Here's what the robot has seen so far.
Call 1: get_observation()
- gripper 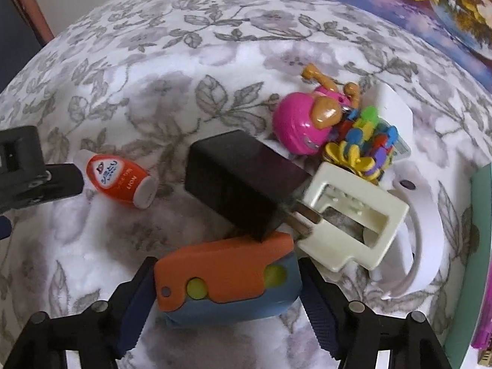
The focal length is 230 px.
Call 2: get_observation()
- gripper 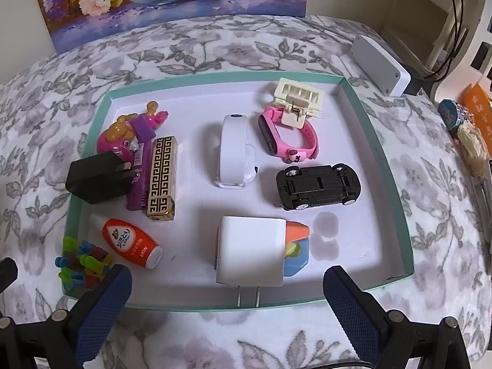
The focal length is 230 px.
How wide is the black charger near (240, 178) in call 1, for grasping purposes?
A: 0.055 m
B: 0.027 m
A
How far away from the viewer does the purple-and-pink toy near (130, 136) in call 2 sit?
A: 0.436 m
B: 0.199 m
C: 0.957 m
B
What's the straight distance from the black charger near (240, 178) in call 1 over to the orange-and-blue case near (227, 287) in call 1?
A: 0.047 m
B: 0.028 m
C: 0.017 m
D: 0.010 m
A
